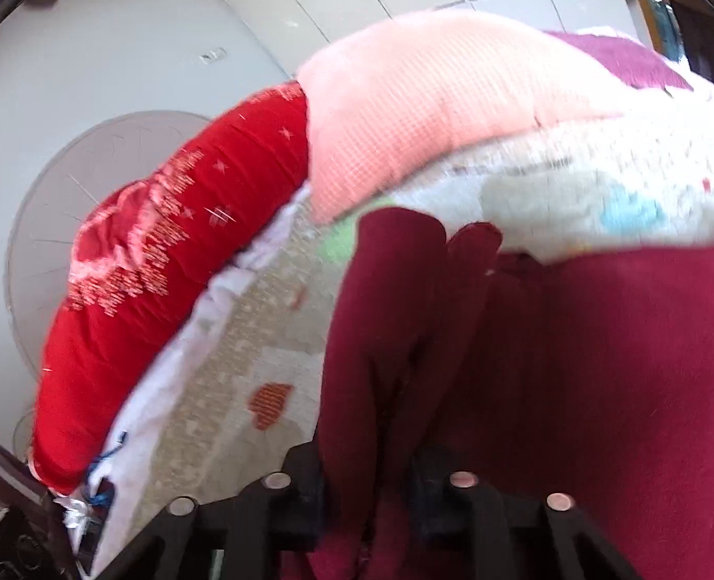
Is it the case that the surface at (598, 456) is closer to the camera than the surface at (496, 190)? Return a boolean.
True

Between the surface at (495, 219) and the surface at (299, 476), how far is it in cm?
19.3 cm.

Estimate the distance from the camera to the surface at (495, 219). Give it in cm.
20.0 cm.

I'm trying to tell which is farther from the camera, the surface at (196, 445) or the surface at (244, 338).
The surface at (244, 338).

Estimate the distance that separates the surface at (496, 190) and the surface at (196, 445). Give it in cm.
30.3 cm.

How much distance lies between the surface at (244, 338) and the surface at (561, 102), point to point in cm?
39.1 cm.

If I'm looking through this camera, how far away is the surface at (561, 102) in cm?
24.0 cm.

